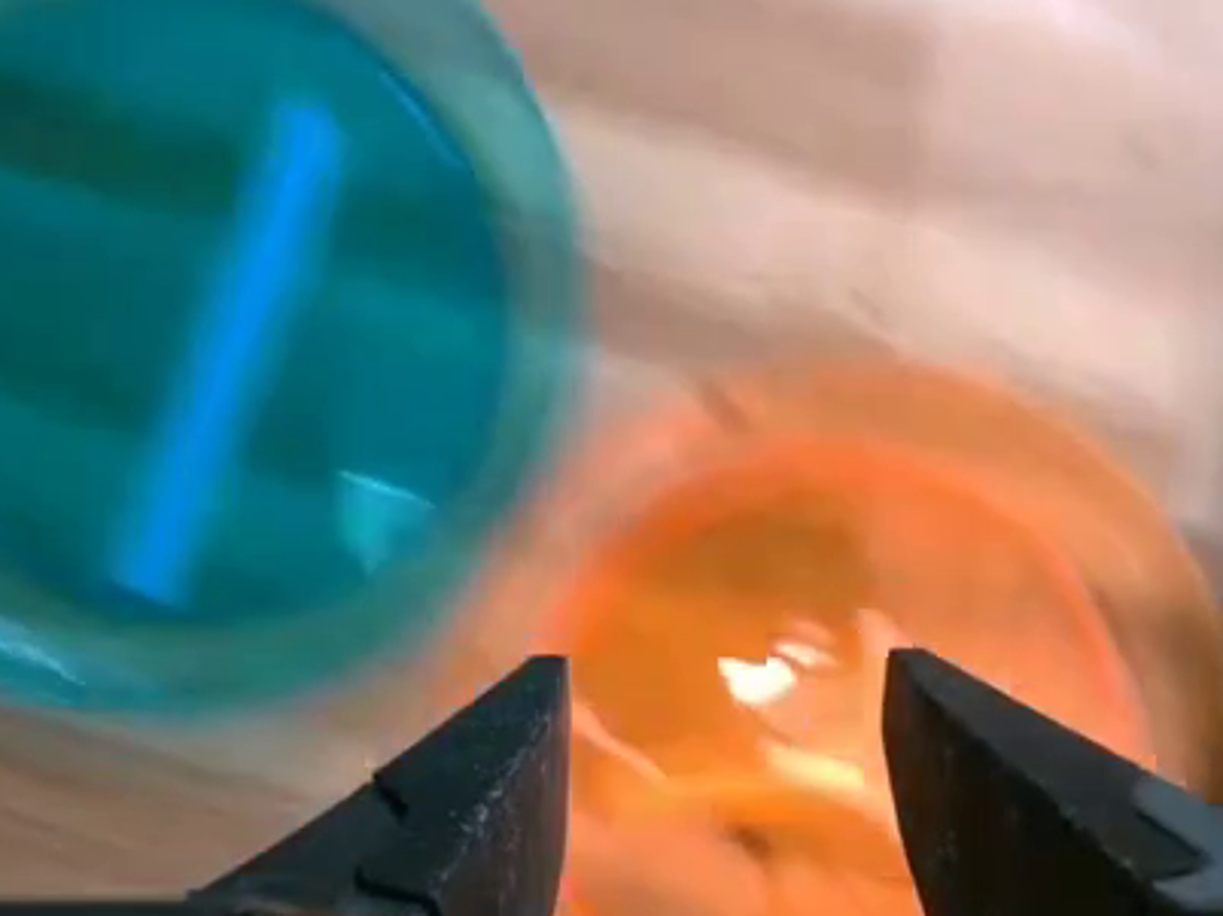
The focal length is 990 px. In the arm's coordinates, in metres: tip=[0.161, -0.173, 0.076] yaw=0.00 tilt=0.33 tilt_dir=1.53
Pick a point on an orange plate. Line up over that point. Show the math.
Orange plate: pixel (816, 601)
Going straight down, the gripper lands at: (692, 600)
Offset right in the image: about 0.025 m
Offset up in the image: about 0.000 m
Image right, in the arm's axes = (cos(yaw), sin(yaw)) = (cos(0.00), sin(0.00)) = (1.000, 0.000)
Image up, in the arm's axes = (-sin(yaw), cos(yaw)) = (0.000, 1.000)
Move = offset right * image right + offset up * image up = 0.025 * (1.000, 0.000) + 0.000 * (0.000, 1.000) = (0.025, 0.000) m
Target = tip + move = (0.161, -0.173) + (0.025, 0.000) = (0.186, -0.173) m
Distance to move = sqrt(0.025^2 + 0.000^2) = 0.025 m
Lined up already (within 0.02 m)? 0.025 >= 0.02, so no
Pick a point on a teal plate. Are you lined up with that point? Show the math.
Teal plate: pixel (104, 345)
Going straight down, the gripper lands at: (692, 600)
Offset right in the image: about -0.114 m
Offset up in the image: about 0.050 m
Image right, in the arm's axes = (cos(yaw), sin(yaw)) = (cos(0.00), sin(0.00)) = (1.000, 0.000)
Image up, in the arm's axes = (-sin(yaw), cos(yaw)) = (0.000, 1.000)
Move = offset right * image right + offset up * image up = -0.114 * (1.000, 0.000) + 0.050 * (0.000, 1.000) = (-0.114, 0.050) m
Target = tip + move = (0.161, -0.173) + (-0.114, 0.050) = (0.047, -0.123) m
Distance to move = sqrt((-0.114)^2 + 0.050^2) = 0.124 m
Lined up (within 0.02 m)? 0.124 >= 0.02, so no
